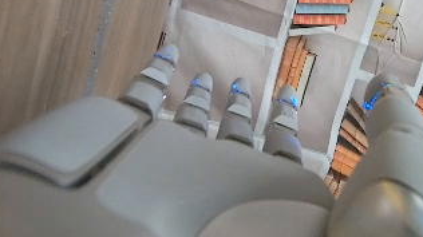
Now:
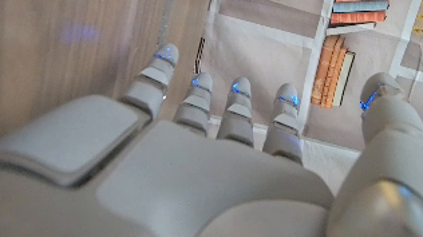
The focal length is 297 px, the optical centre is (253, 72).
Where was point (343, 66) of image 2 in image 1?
[304, 67]
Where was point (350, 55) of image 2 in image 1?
[311, 56]
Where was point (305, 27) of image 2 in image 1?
[268, 26]
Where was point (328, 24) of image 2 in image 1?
[291, 25]
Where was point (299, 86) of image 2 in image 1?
[260, 85]
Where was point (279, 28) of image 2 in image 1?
[241, 26]
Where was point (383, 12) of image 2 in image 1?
[344, 16]
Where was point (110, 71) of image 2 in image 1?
[28, 52]
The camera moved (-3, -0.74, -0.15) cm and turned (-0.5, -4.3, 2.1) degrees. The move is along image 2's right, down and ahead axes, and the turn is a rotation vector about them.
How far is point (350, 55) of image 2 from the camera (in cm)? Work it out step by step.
In image 1: (311, 56)
Lens distortion: small
With the camera's turn undone = (311, 56) rotated by (0.5, 4.3, -2.1) degrees = (334, 51)
Shift in x = 334 - 350 = -16 px
Pixels from centre = 334 - 253 = 81 px
Depth = (focal length × move right - pixels from centre × move ahead) / shift = (297 × (-3) - 81 × (-0.15)) / (-16) = (-891 - (-12.15)) / (-16) = -878.85 / (-16) = 54.9 cm
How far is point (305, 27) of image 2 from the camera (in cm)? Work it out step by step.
In image 1: (268, 26)
Lens distortion: small, but non-square pixels can throw off triangulation
Estimated depth ≈ 54.6 cm
